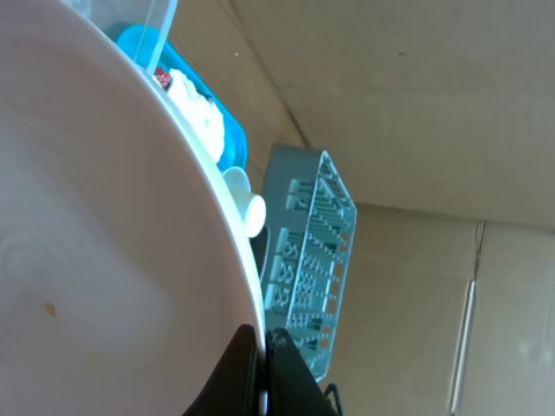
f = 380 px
How far apart, point to point, are the point at (498, 265) and the point at (149, 386)?
A. 257 centimeters
B. 123 centimeters
Answer: B
i need the depth for the point at (275, 369)
A. 7 centimeters
B. 4 centimeters
Answer: A
What's the z-distance of the point at (496, 335) from the camera?
A. 51 centimeters
B. 109 centimeters
C. 489 centimeters
D. 231 centimeters
Answer: B
State how much farther from the camera the point at (498, 265) is than the point at (212, 354).
A. 102 centimeters
B. 346 centimeters
C. 187 centimeters
Answer: A
quick check: the point at (227, 19) or the point at (266, 140) closer to cam?
A. the point at (227, 19)
B. the point at (266, 140)
Answer: A
From where this photo was taken, how far away is the point at (149, 386)?
A. 58 centimeters
B. 27 centimeters
C. 12 centimeters
Answer: C
What's the spatial distance between the point at (275, 369) and the point at (266, 140)?
A. 119 centimeters
B. 66 centimeters
C. 216 centimeters
D. 37 centimeters
Answer: B
